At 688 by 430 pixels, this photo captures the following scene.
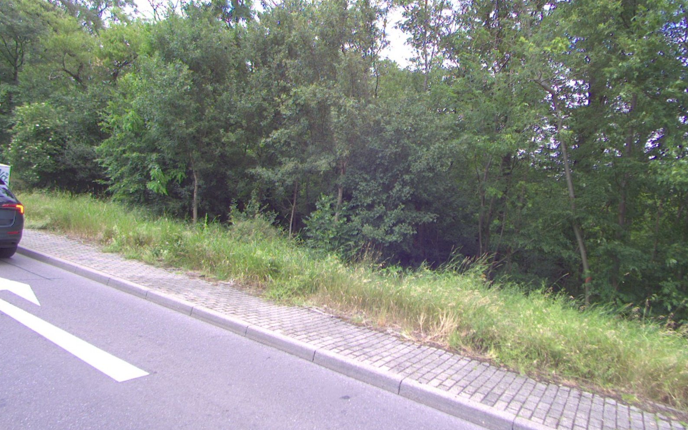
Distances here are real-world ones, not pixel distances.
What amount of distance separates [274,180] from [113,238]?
17.9ft

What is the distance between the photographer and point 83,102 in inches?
809

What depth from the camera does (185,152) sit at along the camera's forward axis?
15334 mm

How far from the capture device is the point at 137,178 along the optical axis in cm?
1638

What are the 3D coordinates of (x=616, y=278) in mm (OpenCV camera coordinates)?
(7167, 1610, 10811)

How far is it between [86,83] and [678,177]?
80.5ft

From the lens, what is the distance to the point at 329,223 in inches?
468

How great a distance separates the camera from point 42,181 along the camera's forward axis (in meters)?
22.0

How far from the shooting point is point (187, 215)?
1611cm

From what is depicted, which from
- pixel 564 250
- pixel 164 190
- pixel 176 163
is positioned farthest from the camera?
pixel 176 163

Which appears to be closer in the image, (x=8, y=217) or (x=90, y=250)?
(x=8, y=217)

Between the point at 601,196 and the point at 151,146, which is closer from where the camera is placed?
the point at 601,196

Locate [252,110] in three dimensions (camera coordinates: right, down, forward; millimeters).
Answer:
(-2997, -3317, 14355)

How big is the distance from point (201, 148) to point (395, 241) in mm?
8661

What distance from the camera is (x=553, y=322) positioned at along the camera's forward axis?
18.1 feet

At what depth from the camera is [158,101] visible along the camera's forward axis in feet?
46.9

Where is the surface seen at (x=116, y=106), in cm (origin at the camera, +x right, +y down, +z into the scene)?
(-1057, -488, 2062)

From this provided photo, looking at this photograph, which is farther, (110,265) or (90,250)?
(90,250)

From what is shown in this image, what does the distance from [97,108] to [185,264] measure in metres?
15.9

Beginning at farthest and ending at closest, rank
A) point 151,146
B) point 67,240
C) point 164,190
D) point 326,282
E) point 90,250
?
point 151,146 > point 164,190 > point 67,240 > point 90,250 > point 326,282

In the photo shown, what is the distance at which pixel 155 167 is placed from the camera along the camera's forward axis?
15806 mm

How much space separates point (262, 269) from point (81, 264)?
10.3ft

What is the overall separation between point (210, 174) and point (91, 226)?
684cm
